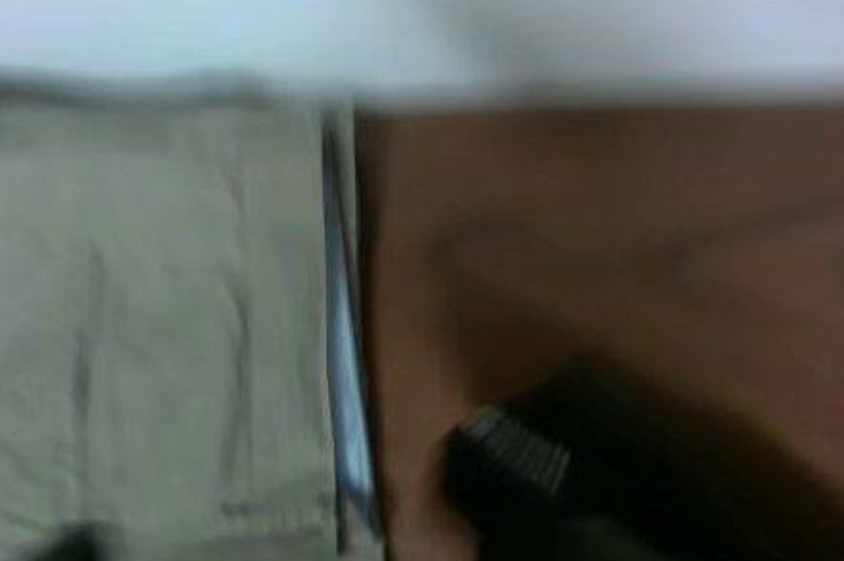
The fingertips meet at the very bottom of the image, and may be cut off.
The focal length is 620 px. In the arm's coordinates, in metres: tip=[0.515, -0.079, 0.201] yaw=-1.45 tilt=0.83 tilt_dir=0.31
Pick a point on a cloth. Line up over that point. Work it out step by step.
Cloth: at (58, 353)
Going straight down, the gripper lands at: (425, 559)
Error right in the image ≈ -0.155 m
Error up in the image ≈ 0.083 m
Image right, in the arm's axes = (cos(yaw), sin(yaw)) = (cos(-1.45), sin(-1.45)) = (0.121, -0.993)
Image up, in the arm's axes = (-sin(yaw), cos(yaw)) = (0.993, 0.121)
Move = error right × image right + error up × image up = -0.155 × (0.121, -0.993) + 0.083 × (0.993, 0.121) = (0.064, 0.164) m
Target = tip + move = (0.515, -0.079) + (0.064, 0.164) = (0.579, 0.085) m
Distance to move = √(0.064² + 0.164²) = 0.176 m
Lined up already (within 0.02 m)? 0.176 ≥ 0.02, so no
